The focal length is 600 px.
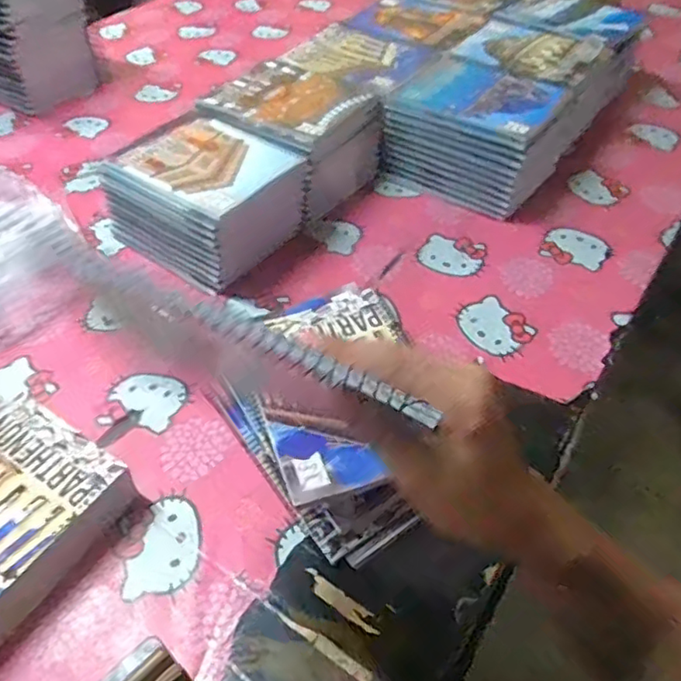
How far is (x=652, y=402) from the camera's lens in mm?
1644

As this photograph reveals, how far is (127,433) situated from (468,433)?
1.363ft

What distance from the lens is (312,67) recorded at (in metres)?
0.862

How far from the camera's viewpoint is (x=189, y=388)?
625 millimetres

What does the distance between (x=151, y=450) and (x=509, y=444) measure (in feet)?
1.273

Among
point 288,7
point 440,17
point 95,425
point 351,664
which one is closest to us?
point 351,664

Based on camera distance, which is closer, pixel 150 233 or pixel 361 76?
pixel 150 233

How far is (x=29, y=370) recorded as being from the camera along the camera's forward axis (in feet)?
2.120

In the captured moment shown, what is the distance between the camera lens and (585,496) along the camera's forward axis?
1589mm

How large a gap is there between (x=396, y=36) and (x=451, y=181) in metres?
0.287

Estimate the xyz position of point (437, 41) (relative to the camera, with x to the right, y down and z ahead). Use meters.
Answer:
(0.150, -0.462, 0.911)

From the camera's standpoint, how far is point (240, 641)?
0.466 meters

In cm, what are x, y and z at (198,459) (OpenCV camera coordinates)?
(-13.3, 11.1, 56.9)

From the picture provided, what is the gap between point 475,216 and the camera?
79.4 cm

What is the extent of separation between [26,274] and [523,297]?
57.0 cm

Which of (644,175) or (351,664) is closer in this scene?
(351,664)

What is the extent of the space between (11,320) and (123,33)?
35.04 inches

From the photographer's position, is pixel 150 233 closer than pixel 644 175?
Yes

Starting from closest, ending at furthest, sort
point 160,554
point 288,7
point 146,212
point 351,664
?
point 351,664, point 160,554, point 146,212, point 288,7

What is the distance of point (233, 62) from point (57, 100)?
0.339 m

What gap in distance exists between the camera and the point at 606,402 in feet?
5.353

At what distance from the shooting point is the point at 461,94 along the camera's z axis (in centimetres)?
78.2

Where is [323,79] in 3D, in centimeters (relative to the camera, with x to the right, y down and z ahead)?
(-2.3, -36.7, 82.8)
